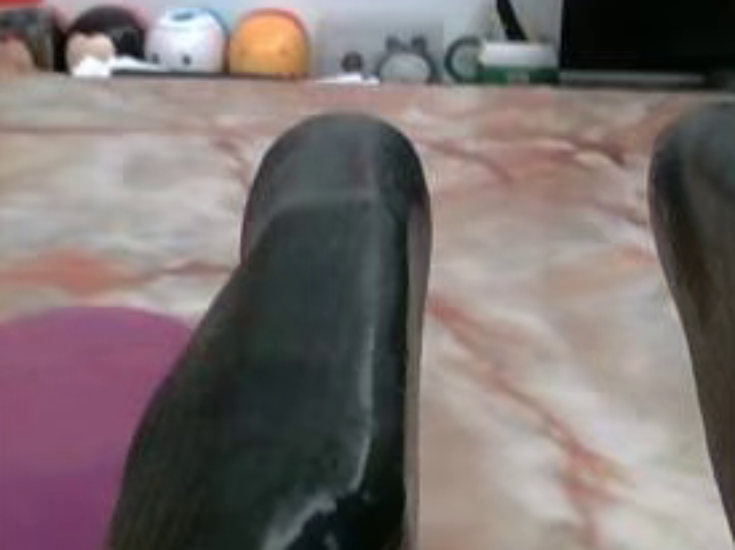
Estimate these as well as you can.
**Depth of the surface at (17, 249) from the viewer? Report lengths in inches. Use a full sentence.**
Measured from the camera, the surface at (17, 249) is 21.1 in away.

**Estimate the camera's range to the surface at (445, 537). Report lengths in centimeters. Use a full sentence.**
The camera is separated from the surface at (445, 537) by 34.2 cm.

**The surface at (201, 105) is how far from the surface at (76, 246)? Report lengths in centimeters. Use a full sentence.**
Taking depth into account, the surface at (76, 246) and the surface at (201, 105) are 26.8 cm apart.

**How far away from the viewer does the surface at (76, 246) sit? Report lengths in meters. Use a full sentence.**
The surface at (76, 246) has a depth from the camera of 0.540 m.

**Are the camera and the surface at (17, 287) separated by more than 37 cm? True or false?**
true

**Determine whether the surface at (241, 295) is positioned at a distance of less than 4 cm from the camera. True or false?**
false

